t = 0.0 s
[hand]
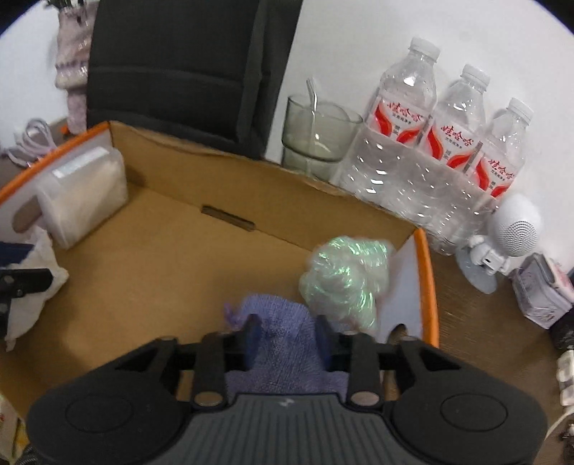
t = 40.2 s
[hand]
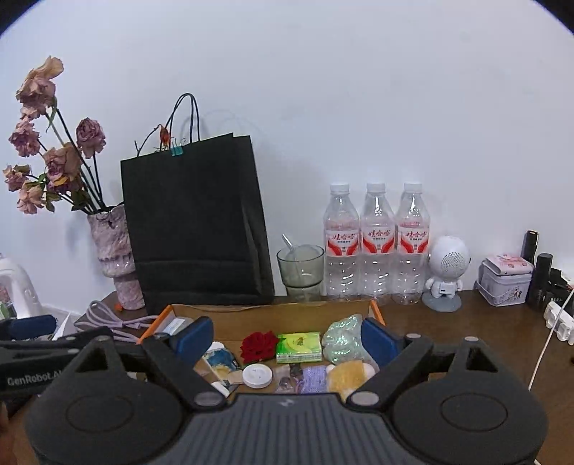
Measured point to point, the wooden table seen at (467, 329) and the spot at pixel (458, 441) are 0.433 meters apart.
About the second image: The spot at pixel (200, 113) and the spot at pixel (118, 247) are 0.316 meters apart.
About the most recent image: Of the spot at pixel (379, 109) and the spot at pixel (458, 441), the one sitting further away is the spot at pixel (379, 109).
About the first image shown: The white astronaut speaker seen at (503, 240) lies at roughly 0.245 meters from the camera.
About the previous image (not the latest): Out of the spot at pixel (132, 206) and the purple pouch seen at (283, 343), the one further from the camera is the spot at pixel (132, 206).
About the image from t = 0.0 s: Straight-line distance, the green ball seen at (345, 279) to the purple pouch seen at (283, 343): 0.058 meters.
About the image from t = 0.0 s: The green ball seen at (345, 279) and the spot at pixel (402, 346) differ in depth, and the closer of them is the spot at pixel (402, 346).
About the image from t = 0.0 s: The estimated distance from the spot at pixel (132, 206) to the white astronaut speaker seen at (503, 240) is 0.415 meters.
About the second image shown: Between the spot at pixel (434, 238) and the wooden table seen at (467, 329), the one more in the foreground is the wooden table seen at (467, 329).
